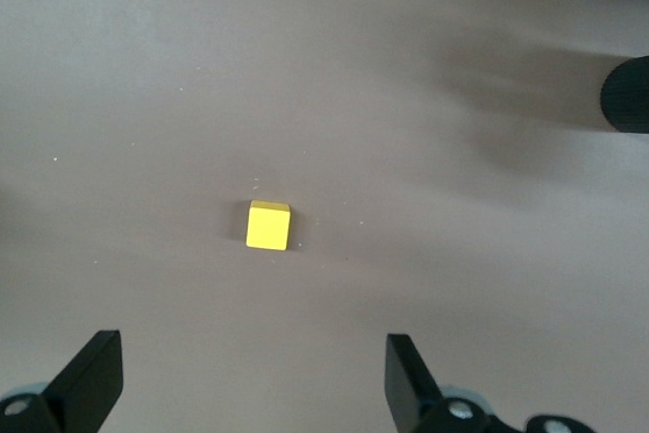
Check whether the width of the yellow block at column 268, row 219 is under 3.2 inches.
Yes

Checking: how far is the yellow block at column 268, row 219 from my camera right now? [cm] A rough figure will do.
Depth: 55 centimeters.

